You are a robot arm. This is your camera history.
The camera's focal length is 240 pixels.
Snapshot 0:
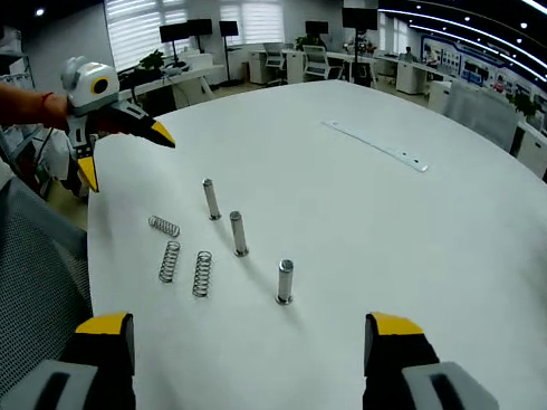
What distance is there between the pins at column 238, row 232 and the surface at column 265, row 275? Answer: 0.054 metres
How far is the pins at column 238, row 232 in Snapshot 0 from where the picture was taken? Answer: 0.242 metres
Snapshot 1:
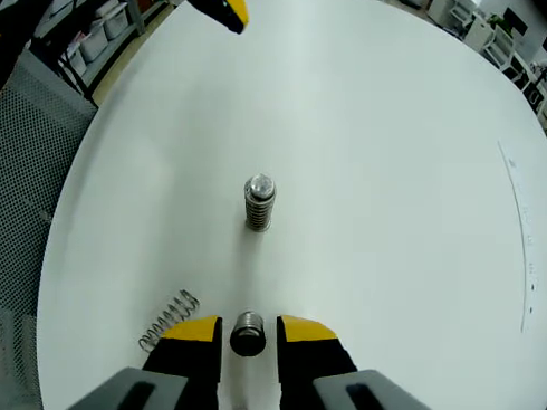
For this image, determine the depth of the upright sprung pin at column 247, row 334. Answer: 0.090 metres
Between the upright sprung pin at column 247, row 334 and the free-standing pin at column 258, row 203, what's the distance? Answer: 0.061 metres
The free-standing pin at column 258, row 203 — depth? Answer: 0.114 metres
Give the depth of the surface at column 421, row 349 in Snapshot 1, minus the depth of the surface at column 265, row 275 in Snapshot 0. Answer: -0.105 metres
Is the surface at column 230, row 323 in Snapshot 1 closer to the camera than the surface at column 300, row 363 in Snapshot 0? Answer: Yes
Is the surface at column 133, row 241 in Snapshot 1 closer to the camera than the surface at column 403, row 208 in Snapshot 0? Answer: Yes
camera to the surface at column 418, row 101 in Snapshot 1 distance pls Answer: 0.237 metres
